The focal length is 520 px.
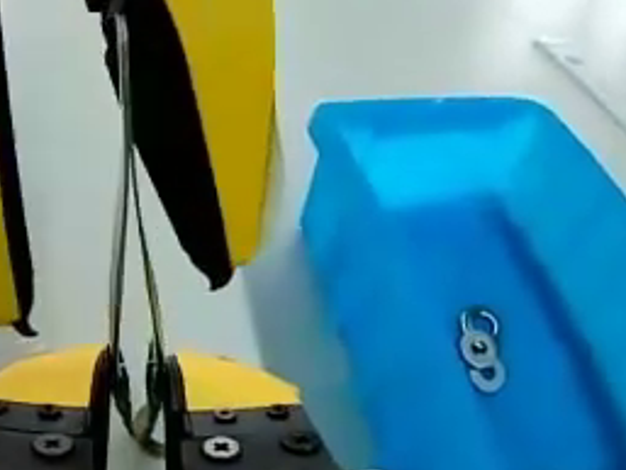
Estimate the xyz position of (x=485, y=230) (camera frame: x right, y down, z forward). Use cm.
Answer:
(8.0, 0.1, 22.9)

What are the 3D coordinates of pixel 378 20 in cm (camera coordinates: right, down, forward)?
(5.6, -15.5, 36.4)

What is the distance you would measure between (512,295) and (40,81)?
9.85 inches

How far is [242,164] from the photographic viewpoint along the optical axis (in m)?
0.07

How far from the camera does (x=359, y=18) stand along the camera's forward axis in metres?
0.36

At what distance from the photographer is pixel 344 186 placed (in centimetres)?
15.9

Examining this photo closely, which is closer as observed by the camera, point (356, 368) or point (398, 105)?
point (356, 368)

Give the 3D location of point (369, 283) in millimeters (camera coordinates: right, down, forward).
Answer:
(17, 15, 153)

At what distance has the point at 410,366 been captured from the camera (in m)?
0.13

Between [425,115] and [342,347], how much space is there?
89mm

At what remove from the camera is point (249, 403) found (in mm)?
97

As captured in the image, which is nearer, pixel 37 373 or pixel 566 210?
pixel 37 373

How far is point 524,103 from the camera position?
0.698 ft

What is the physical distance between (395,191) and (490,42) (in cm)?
24.9

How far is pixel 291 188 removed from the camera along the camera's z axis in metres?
0.22

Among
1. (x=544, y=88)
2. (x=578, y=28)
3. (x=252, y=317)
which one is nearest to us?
(x=252, y=317)

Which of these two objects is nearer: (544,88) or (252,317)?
(252,317)

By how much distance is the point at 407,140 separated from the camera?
0.19 metres

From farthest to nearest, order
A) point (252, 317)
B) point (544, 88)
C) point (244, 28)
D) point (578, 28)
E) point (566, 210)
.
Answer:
point (578, 28) → point (544, 88) → point (566, 210) → point (252, 317) → point (244, 28)

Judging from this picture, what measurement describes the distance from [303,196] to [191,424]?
14.4 centimetres

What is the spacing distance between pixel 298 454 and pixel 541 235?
17.6cm

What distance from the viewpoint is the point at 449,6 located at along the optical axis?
1.400ft
